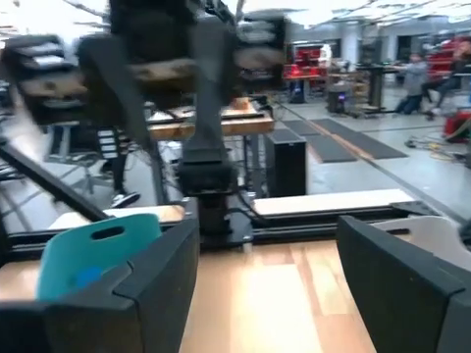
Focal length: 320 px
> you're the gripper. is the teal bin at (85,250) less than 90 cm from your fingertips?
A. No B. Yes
B
